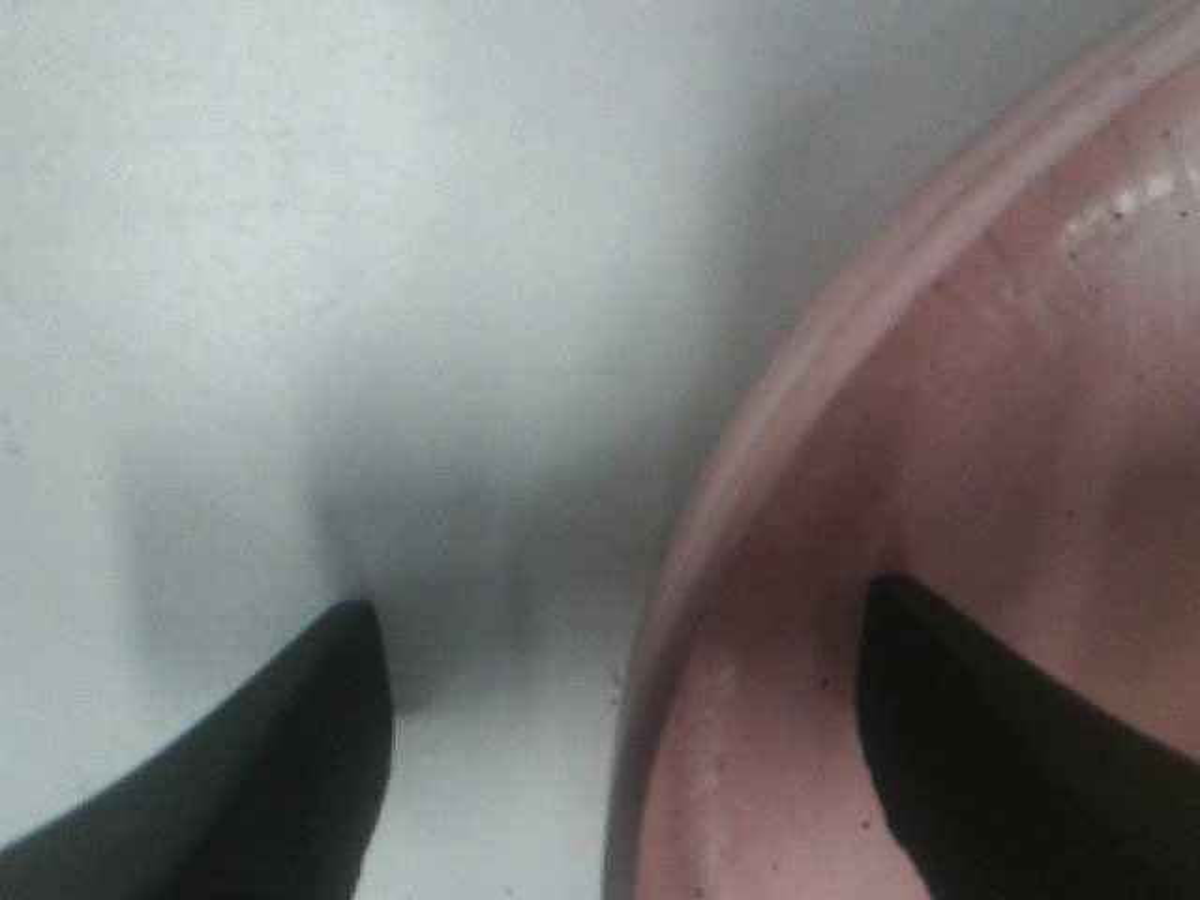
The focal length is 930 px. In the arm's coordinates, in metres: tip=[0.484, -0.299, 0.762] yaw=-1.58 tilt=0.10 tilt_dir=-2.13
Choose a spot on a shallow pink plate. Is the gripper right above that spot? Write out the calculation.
Shallow pink plate: at (972, 422)
Going straight down, the gripper lands at: (601, 648)
Gap right in the picture ≈ 0.045 m
Gap up in the picture ≈ 0.031 m
Picture right, in the arm's axes = (cos(yaw), sin(yaw)) = (cos(-1.58), sin(-1.58)) = (-0.009, -1.000)
Picture up, in the arm's axes = (-sin(yaw), cos(yaw)) = (1.000, -0.009)
Move = gap right × picture right + gap up × picture up = 0.045 × (-0.009, -1.000) + 0.031 × (1.000, -0.009) = (0.031, -0.045) m
Goal = tip + move = (0.484, -0.299) + (0.031, -0.045) = (0.515, -0.344) m
Length of the move = √(0.031² + (-0.045)²) = 0.055 m
Lined up (within 0.02 m)? 0.055 ≥ 0.02, so no
